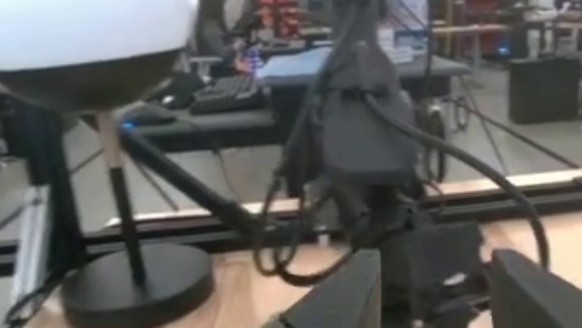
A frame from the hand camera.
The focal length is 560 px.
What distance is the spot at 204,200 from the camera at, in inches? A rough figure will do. about 28 in
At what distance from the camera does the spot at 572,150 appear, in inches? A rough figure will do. about 144 in
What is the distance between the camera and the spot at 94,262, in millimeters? about 675 mm
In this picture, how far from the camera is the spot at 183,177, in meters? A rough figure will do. about 0.71 m
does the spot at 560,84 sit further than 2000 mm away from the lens yes
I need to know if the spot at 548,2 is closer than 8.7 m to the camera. yes
